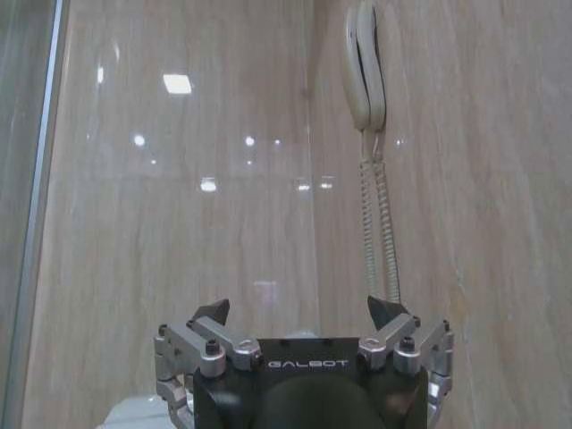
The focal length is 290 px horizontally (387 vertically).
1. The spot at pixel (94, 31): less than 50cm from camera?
nope
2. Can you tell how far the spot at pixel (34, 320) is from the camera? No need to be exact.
roughly 83cm
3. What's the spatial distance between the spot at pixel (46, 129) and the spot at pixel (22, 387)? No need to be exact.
roughly 58cm
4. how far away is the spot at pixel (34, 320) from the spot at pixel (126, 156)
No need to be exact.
roughly 44cm
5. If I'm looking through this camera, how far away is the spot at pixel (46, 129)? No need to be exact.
roughly 92cm
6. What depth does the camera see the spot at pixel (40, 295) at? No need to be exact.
roughly 84cm
